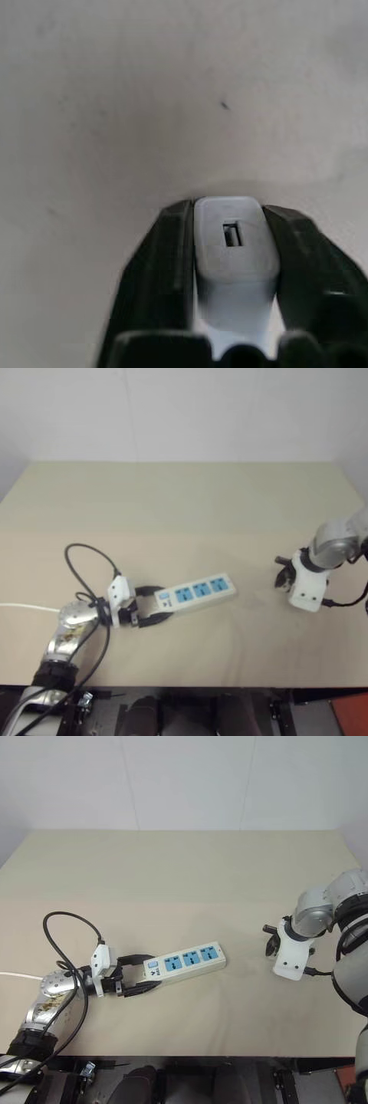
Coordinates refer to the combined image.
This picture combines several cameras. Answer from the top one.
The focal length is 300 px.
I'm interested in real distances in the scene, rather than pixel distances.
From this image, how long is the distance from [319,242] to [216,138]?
0.044 m

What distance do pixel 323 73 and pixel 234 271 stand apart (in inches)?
2.41

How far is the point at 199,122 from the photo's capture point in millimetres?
92

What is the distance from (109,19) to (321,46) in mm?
57

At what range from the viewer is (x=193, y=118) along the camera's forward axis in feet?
0.300

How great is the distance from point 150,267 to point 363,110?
7.8 centimetres

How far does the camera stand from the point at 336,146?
3.74 inches

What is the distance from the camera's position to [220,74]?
0.277ft

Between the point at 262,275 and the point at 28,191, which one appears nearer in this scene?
the point at 262,275

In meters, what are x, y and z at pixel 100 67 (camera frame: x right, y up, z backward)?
(-0.023, 0.032, -0.084)

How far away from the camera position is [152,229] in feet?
0.262

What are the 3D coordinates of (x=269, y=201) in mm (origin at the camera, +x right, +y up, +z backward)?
(30, -6, -106)

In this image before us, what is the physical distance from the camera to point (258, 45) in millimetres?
81

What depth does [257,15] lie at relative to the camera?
0.077m

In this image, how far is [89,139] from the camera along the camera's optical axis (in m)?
0.094
